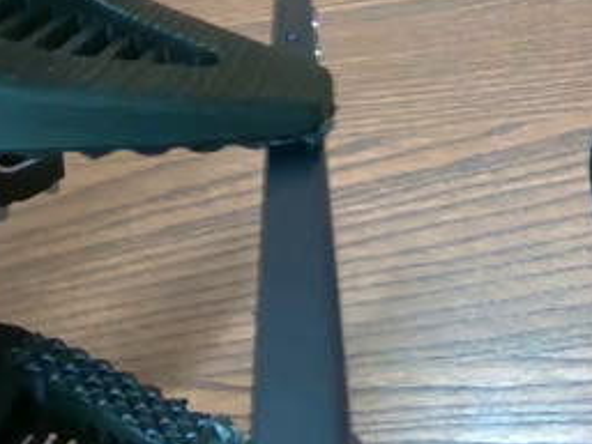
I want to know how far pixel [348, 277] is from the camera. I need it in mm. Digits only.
338
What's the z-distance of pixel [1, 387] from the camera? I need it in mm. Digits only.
152
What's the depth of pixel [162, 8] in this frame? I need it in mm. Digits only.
99
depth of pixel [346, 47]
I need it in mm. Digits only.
410
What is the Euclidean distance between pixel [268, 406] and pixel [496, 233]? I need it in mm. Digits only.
282
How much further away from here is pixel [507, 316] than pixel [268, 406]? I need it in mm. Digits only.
246
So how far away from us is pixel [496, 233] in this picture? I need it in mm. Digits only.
337
